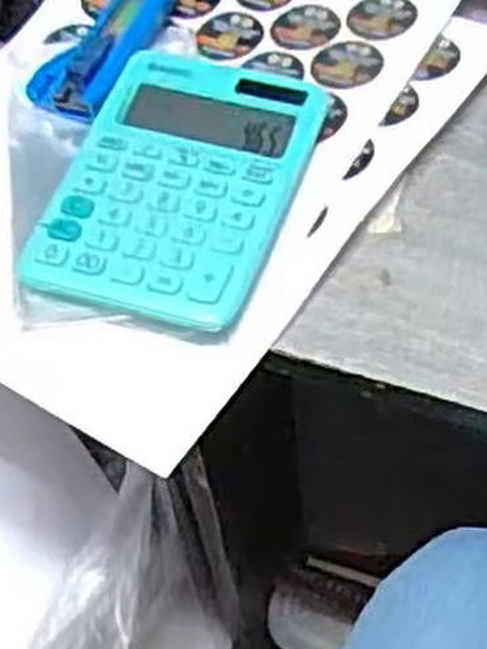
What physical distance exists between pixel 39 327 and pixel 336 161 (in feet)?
0.526

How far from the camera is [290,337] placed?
18.23 inches

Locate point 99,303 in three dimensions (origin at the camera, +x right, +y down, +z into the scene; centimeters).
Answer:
(-6.2, -0.8, 46.7)

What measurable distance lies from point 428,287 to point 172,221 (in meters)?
0.118

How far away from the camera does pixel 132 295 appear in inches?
18.31

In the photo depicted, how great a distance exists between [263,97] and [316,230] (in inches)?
3.11

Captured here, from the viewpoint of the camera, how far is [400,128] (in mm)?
526

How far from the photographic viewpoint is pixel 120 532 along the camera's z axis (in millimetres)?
634

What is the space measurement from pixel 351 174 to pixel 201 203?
0.075 m

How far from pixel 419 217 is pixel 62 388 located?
7.24 inches

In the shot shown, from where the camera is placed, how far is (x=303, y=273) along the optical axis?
48.1 cm

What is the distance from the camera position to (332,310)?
1.544 ft

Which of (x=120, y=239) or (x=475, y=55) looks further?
(x=475, y=55)

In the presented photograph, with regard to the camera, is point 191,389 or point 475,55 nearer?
point 191,389

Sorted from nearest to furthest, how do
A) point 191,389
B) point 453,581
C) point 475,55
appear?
point 191,389
point 453,581
point 475,55

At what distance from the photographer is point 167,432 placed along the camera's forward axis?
44.0cm

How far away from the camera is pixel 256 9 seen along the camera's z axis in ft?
1.967

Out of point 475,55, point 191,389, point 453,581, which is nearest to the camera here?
point 191,389

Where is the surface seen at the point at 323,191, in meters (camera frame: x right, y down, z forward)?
(0.038, -0.061, 0.502)

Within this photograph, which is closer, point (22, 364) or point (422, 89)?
point (22, 364)

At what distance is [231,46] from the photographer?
58.4 cm

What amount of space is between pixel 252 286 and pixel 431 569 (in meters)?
0.169

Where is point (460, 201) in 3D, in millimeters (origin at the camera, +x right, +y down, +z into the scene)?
(103, -57, 505)
